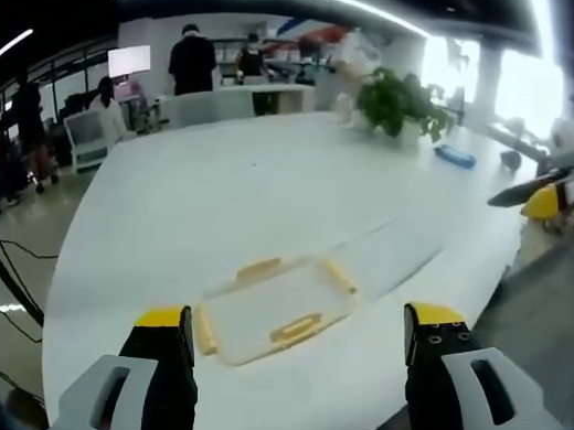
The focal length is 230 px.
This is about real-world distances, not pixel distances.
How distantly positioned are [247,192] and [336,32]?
6.158 metres

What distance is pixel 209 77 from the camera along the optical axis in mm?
2027

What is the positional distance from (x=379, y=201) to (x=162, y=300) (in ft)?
1.451

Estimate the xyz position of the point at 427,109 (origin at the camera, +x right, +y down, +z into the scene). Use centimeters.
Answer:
(50.1, -36.9, 66.3)

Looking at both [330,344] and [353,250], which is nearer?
[330,344]

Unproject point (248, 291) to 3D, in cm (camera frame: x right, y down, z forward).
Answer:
(-5.0, 10.0, 29.1)

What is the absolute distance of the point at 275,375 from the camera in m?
0.201

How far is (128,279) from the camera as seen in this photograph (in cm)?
28.6

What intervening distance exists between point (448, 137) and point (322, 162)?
1004 millimetres

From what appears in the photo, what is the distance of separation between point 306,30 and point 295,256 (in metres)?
5.982

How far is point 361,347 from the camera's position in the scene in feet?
0.735

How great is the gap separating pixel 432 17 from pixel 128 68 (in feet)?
18.965

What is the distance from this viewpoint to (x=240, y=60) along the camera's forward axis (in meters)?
3.460

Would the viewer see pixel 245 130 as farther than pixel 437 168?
Yes

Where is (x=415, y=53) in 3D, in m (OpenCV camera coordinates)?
(2.993, -3.742, 3.886)

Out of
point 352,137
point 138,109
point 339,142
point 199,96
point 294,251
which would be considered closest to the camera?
point 294,251

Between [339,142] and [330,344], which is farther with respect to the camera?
[339,142]

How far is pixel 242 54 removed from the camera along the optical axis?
11.157ft

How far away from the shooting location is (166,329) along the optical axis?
0.083m

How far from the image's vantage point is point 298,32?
4298 millimetres

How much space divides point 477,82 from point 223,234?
16.320 feet

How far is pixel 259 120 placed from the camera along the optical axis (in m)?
1.066

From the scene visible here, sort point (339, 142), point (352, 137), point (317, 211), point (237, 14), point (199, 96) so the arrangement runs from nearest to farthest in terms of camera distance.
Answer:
point (317, 211), point (339, 142), point (352, 137), point (199, 96), point (237, 14)
